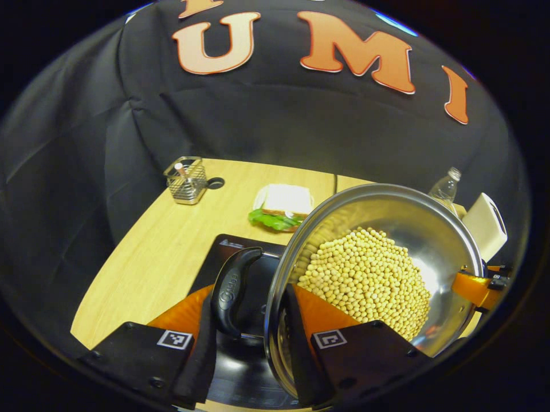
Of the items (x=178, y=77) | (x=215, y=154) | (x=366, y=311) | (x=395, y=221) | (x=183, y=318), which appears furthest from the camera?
(x=215, y=154)

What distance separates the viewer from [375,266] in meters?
0.19

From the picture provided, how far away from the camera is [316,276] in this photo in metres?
0.18

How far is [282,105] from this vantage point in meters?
0.42

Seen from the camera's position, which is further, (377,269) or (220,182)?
(220,182)

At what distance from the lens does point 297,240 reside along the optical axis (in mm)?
145

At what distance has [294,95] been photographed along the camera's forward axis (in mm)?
390

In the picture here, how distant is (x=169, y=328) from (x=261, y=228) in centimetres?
29.0

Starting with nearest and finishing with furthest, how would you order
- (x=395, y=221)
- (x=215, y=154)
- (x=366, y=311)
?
(x=366, y=311), (x=395, y=221), (x=215, y=154)

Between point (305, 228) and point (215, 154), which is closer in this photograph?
point (305, 228)

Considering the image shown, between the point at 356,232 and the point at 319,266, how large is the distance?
0.07 metres

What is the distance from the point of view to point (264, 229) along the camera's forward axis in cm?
35.3

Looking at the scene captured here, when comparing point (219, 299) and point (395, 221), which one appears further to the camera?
point (395, 221)

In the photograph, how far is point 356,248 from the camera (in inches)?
8.28

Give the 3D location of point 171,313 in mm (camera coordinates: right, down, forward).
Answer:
(-64, 80, 85)

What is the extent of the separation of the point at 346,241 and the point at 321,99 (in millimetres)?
395

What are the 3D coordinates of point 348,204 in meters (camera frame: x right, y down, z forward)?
(0.083, -0.002, 0.193)

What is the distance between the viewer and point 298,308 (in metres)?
0.10

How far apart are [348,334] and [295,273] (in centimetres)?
10.8

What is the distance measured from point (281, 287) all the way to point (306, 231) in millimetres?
58

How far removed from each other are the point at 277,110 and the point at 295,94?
0.07 metres

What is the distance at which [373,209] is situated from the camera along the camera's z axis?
0.689ft

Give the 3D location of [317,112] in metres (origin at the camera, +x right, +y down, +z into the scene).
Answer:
(0.121, -0.278, 0.416)
